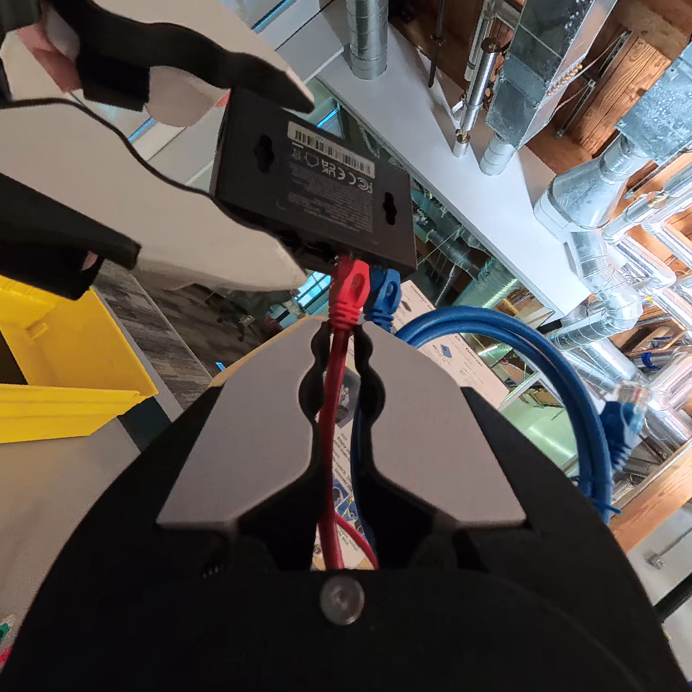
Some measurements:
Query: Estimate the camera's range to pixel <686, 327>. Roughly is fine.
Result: 2.5 m
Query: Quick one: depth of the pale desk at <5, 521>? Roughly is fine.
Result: 0.3 m
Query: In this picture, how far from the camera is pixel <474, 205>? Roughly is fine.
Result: 2.9 m
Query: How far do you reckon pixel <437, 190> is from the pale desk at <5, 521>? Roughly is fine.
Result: 3.2 m
